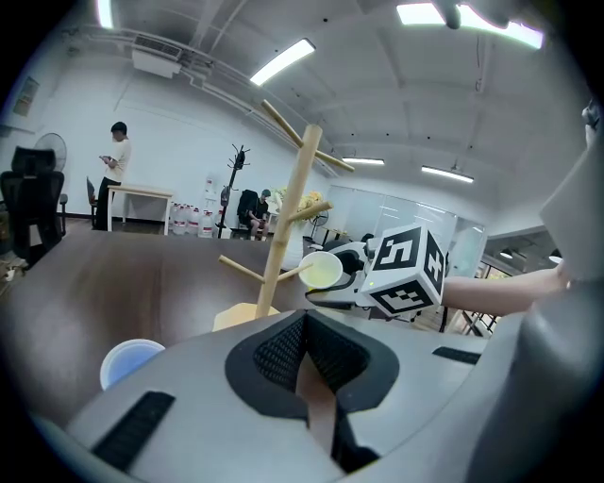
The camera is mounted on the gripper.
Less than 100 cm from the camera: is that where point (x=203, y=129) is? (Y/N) N
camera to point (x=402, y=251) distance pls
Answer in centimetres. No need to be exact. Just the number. 13
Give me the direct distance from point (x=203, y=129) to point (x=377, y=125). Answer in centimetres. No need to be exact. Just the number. 398
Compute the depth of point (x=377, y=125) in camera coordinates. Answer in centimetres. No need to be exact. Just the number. 280
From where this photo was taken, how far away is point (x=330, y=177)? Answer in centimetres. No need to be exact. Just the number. 525
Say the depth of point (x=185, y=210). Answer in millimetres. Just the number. 2136
